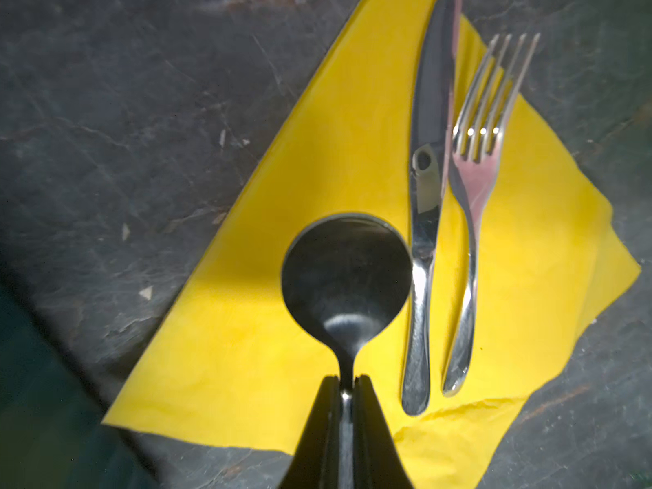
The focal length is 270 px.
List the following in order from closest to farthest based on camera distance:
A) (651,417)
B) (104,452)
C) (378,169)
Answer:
(378,169) < (104,452) < (651,417)

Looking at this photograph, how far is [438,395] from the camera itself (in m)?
0.158

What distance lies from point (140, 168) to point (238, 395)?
0.328ft

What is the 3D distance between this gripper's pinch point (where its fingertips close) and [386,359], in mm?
55

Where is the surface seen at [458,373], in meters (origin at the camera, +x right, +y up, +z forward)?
(0.076, -0.069, 0.153)

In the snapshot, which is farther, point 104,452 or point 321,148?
point 104,452

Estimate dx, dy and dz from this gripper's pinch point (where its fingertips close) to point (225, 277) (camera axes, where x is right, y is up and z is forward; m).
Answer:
(-0.046, 0.036, 0.020)

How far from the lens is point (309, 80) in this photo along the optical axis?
9.4 cm

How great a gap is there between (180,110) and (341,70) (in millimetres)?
55

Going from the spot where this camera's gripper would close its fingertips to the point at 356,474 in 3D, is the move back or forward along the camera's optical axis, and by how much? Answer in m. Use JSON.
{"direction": "back", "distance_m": 0.032}

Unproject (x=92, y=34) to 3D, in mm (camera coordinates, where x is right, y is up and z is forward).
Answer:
(-68, 58, 83)

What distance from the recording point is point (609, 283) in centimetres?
14.6

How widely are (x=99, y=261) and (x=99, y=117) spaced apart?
4.8 centimetres

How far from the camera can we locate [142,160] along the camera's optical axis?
3.82 inches

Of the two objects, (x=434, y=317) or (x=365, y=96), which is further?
(x=434, y=317)

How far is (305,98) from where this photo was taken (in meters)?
0.095

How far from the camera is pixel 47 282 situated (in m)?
0.109

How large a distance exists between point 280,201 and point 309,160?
0.060ft

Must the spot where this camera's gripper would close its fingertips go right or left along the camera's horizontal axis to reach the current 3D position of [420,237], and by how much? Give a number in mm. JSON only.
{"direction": "right", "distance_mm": 37}

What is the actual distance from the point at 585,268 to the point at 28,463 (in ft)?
0.812

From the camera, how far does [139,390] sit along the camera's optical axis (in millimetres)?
128

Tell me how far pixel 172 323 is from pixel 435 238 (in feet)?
0.386

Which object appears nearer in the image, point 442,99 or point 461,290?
point 442,99

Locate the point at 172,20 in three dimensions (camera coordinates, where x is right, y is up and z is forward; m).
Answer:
(-0.046, 0.063, 0.084)

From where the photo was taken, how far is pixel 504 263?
0.130m

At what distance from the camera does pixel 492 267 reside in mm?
129

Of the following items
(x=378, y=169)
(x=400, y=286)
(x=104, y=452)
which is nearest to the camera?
(x=400, y=286)
